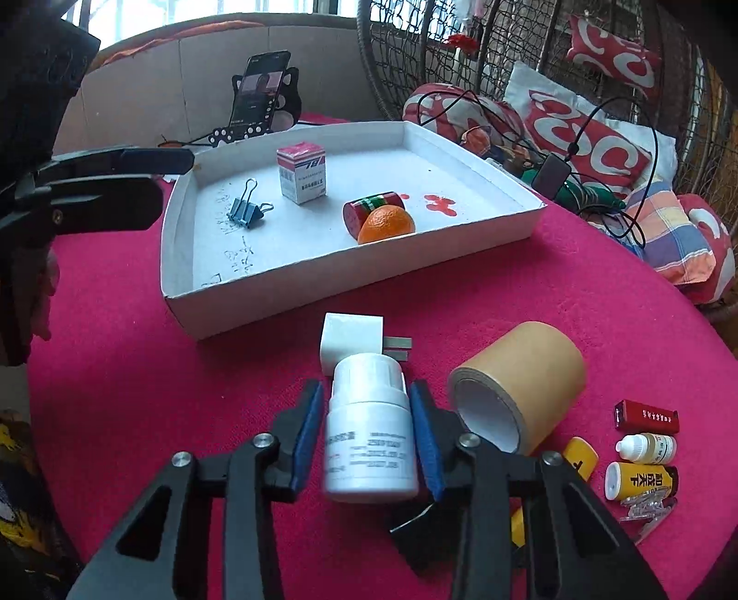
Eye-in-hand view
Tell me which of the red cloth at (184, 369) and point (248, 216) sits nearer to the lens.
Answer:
The red cloth at (184, 369).
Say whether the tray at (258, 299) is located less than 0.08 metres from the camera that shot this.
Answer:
No.
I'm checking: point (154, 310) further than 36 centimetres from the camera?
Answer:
No.
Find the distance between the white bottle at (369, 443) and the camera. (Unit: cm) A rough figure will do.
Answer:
9 centimetres.
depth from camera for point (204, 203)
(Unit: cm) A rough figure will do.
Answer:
25 centimetres.
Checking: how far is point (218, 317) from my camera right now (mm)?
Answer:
143 millimetres.
